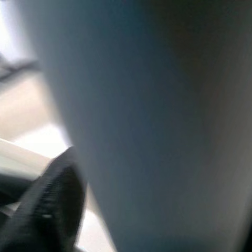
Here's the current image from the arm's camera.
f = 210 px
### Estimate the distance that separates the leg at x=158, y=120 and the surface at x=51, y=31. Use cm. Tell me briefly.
Somewhere around 3.2 cm.

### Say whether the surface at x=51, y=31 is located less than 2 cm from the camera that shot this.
No.

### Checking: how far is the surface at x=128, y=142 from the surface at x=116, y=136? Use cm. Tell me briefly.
About 0.3 cm, straight-line.

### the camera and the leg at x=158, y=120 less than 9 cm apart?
Yes.

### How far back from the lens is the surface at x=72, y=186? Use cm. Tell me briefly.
About 7.2 cm.

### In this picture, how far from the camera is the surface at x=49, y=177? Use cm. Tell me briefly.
Depth: 6.8 cm.

